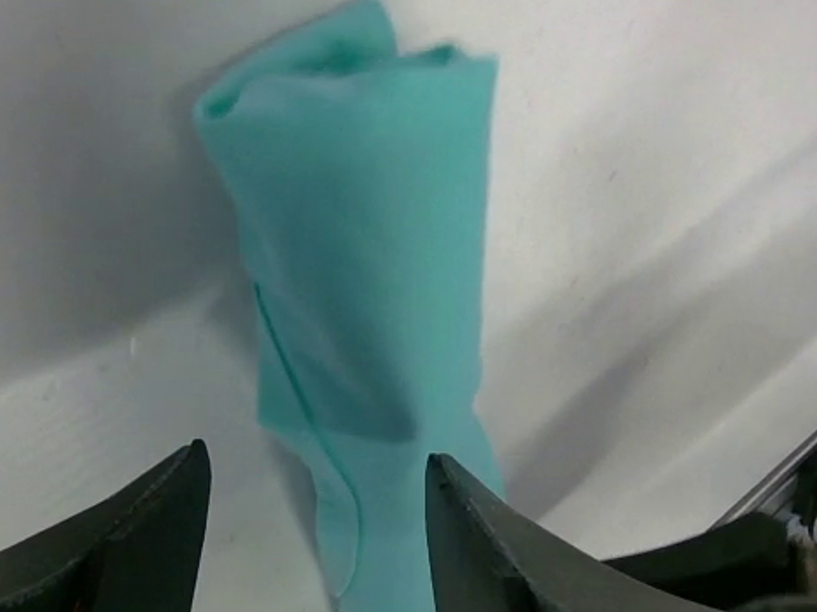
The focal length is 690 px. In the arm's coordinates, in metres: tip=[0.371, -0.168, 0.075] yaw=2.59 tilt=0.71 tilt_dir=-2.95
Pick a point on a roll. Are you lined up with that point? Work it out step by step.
Roll: pixel (364, 222)
Spot straight below the gripper: (208, 368)
Offset right in the picture: about 0.025 m
Offset up in the picture: about 0.047 m
Picture right, in the arm's axes = (cos(yaw), sin(yaw)) = (cos(2.59), sin(2.59)) = (-0.852, 0.524)
Picture up, in the arm's axes = (-sin(yaw), cos(yaw)) = (-0.524, -0.852)
Move = offset right * picture right + offset up * picture up = 0.025 * (-0.852, 0.524) + 0.047 * (-0.524, -0.852) = (-0.046, -0.027) m
Target = tip + move = (0.371, -0.168) + (-0.046, -0.027) = (0.325, -0.195) m
Distance to move = sqrt((-0.046)^2 + (-0.027)^2) = 0.053 m
Lined up (within 0.02 m)? 0.053 >= 0.02, so no
